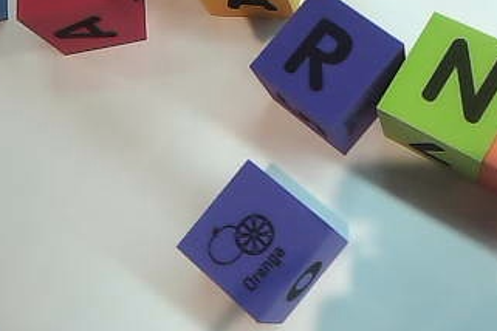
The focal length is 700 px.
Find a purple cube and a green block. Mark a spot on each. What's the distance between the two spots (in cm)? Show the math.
Purple cube: at (329, 65), depth: about 32.5 cm
Green block: at (459, 84), depth: about 30.9 cm
Offset in the image plane: about 5.6 cm
Depth offset = 32.5 - 30.9 = 1.6 cm
Total distance = sqrt(offset in the image plane^2 + depth offset^2) = sqrt(5.6^2 + 1.6^2) = 5.8 cm
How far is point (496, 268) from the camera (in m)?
0.336
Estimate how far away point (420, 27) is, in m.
0.374
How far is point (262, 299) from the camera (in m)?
0.308
